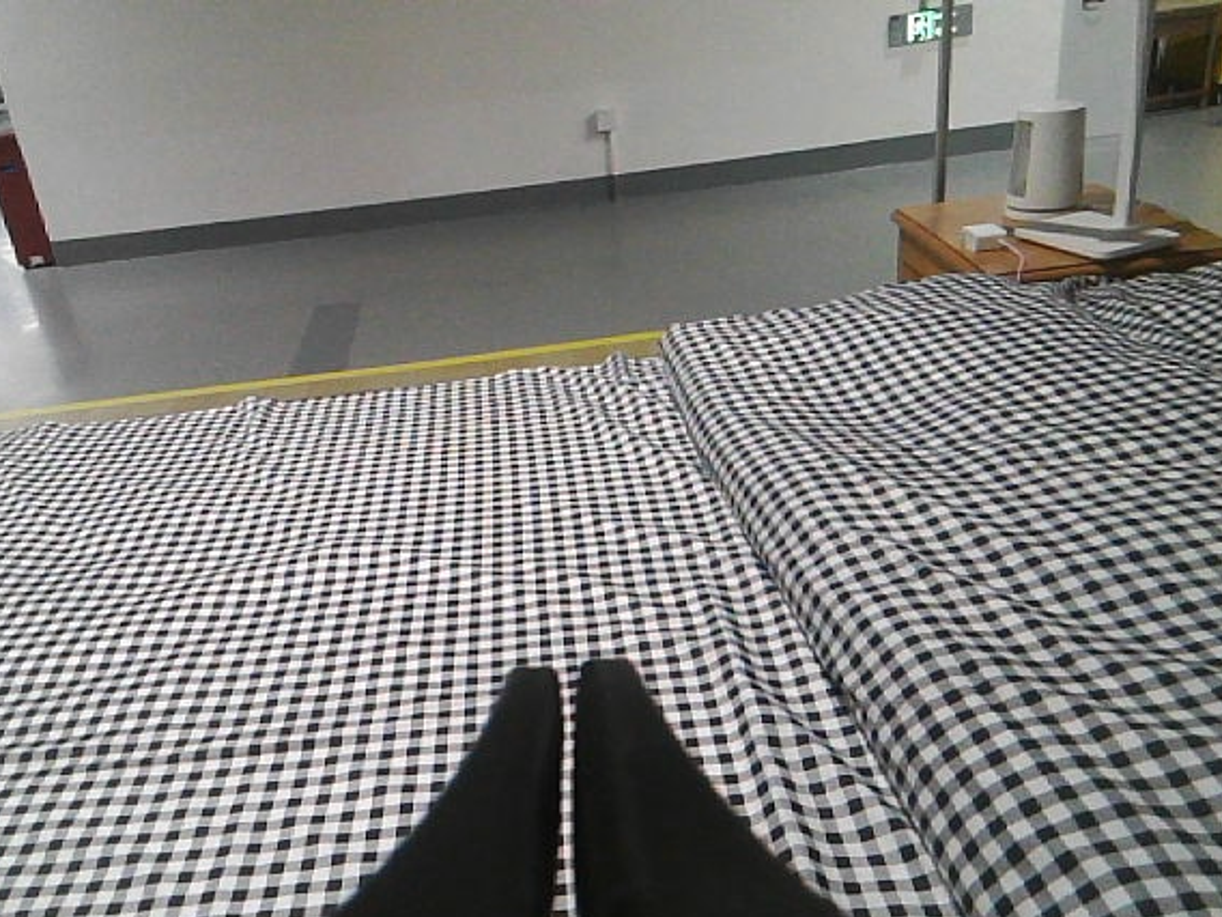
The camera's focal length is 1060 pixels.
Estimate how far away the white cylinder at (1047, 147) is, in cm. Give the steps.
Physical span ≈ 17.6 cm
Edges: (1044, 212), (1049, 105)
Apparent span = √((1049 - 1044)² + (212 - 105)²) = 107 px
Depth = focal length · physical span / apparent span = 1060 · 17.6 / 107 = 174.4 cm
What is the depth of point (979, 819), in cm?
60.4
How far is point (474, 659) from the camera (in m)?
0.887
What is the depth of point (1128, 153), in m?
1.674
